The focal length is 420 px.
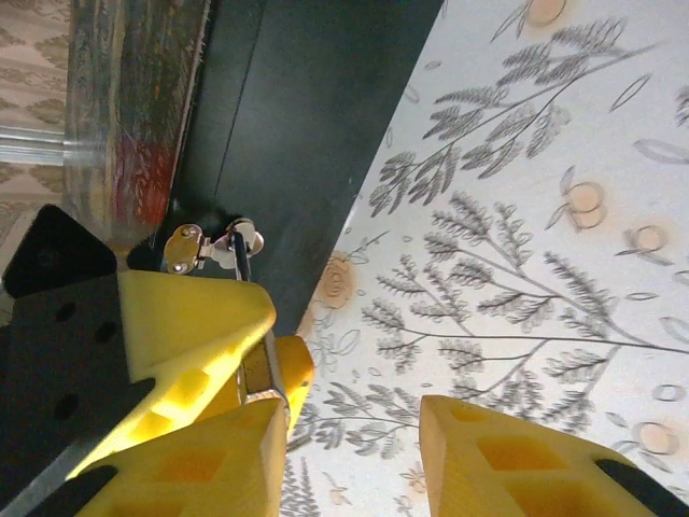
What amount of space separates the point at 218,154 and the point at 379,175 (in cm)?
7.5

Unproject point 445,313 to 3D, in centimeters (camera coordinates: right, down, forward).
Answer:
(3.8, 2.2, 16.3)

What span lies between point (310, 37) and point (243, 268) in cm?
7.7

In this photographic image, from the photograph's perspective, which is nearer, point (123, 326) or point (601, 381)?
point (123, 326)

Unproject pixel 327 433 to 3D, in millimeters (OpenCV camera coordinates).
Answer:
(-11, 93, 223)

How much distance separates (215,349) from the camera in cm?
10.1

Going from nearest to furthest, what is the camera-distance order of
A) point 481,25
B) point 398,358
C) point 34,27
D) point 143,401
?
point 143,401
point 481,25
point 398,358
point 34,27

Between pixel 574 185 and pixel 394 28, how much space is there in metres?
0.081

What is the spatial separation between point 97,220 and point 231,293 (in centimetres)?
14.1

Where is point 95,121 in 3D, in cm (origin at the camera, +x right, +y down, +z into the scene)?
(-12.4, -6.7, 20.4)

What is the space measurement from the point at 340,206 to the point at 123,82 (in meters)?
0.101

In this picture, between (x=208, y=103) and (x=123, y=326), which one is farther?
(x=208, y=103)

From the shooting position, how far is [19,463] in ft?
0.272

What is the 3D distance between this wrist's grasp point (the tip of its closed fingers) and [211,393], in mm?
39

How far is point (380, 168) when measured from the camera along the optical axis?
0.600ft

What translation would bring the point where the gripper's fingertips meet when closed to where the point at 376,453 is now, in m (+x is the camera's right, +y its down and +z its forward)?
(0.012, 0.057, 0.104)

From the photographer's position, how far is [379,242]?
0.612 ft

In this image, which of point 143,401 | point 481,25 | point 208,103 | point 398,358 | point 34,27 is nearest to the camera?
point 143,401

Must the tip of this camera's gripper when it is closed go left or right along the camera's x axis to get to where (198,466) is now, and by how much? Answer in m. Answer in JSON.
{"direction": "left", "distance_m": 0.027}

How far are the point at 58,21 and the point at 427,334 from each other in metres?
0.600

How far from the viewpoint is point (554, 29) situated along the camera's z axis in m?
0.127

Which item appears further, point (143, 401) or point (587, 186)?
point (587, 186)

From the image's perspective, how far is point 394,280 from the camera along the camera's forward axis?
0.595 feet

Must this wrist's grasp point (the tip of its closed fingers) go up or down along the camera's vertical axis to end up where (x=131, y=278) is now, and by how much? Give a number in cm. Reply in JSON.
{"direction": "up", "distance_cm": 3.0}

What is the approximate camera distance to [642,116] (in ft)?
0.367

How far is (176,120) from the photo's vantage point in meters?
0.128

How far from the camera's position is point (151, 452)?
0.068 m
